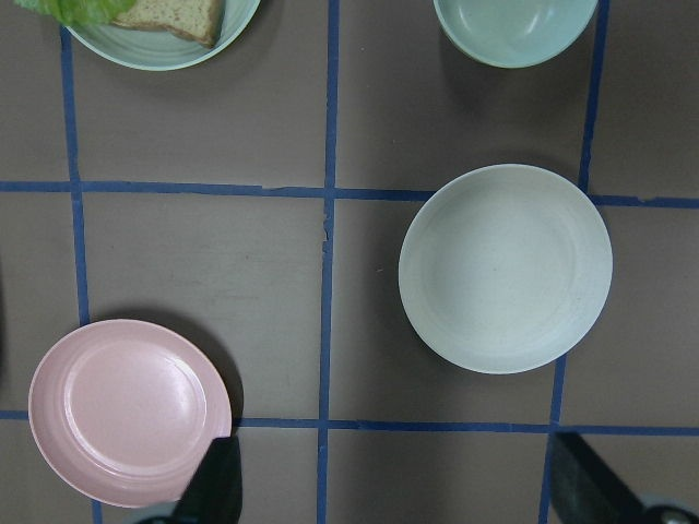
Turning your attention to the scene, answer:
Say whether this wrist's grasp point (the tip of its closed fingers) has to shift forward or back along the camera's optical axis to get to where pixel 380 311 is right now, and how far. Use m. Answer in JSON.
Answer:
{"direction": "forward", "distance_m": 0.348}

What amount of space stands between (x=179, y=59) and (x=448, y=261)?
30.9 centimetres

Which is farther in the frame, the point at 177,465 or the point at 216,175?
the point at 177,465

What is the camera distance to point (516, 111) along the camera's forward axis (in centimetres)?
47.3

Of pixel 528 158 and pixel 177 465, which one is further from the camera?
pixel 177 465

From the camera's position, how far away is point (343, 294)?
1.657ft

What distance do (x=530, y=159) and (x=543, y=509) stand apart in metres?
0.376

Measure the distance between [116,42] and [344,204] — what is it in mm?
249

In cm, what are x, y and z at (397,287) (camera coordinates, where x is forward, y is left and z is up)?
(50.4, -4.3, -2.7)

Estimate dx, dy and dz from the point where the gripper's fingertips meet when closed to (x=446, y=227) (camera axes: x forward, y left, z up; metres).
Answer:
(0.323, -0.076, 0.091)

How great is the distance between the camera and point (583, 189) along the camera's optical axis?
0.487 m

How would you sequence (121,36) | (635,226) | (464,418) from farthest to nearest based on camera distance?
(464,418) → (635,226) → (121,36)

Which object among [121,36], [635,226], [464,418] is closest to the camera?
[121,36]

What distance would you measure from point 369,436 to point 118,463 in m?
0.269

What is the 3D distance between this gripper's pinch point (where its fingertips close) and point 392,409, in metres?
0.381

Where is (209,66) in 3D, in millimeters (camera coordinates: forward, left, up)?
(464, 133, 179)

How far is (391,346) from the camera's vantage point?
1.691ft

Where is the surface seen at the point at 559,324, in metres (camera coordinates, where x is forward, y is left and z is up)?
(0.497, -0.202, -0.063)

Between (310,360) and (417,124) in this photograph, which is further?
(310,360)

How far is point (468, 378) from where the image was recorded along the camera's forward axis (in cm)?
52.2

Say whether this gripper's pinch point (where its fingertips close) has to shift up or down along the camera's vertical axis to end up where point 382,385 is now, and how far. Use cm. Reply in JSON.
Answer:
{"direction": "down", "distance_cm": 7.1}

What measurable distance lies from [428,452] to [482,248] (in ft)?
0.740

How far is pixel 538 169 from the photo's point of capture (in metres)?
0.456

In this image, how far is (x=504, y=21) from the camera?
0.452 metres

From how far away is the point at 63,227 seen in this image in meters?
0.491

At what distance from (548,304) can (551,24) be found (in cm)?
25.7

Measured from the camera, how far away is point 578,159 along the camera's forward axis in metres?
0.482
